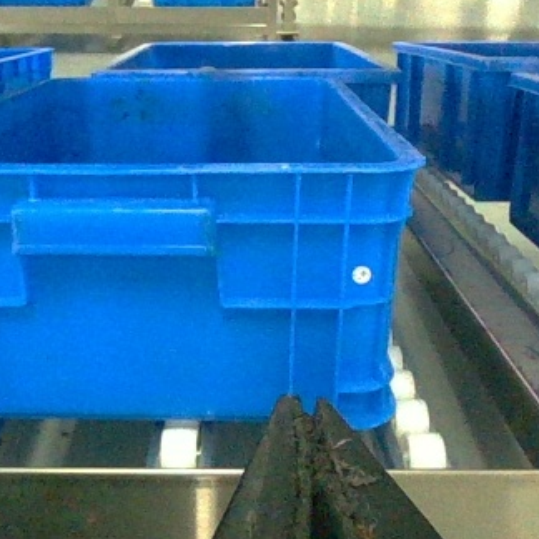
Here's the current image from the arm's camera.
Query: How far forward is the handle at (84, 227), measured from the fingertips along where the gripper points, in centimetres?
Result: 22.8 cm.
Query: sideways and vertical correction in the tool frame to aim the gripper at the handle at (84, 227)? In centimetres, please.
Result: Left: 8.9 cm and down: 7.9 cm.
